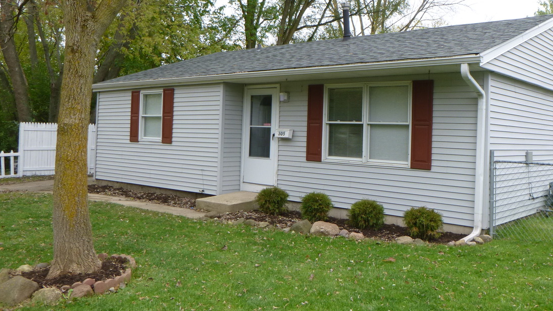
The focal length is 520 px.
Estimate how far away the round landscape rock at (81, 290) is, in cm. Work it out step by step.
Endpoints: (69, 296), (92, 289)
True size ≈ 22.0 cm
Size in the image = √((92 - 69)² + (296 - 289)²) = 24 px
Distance = focal length × true size / size in the image = 520 × 22.0 / 24 = 476.7 cm
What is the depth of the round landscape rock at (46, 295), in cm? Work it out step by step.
Endpoints: (32, 295), (61, 297)
True size ≈ 25.8 cm
Size in the image = √((61 - 32)² + (297 - 295)²) = 29 px
Distance = focal length × true size / size in the image = 520 × 25.8 / 29 = 462.6 cm
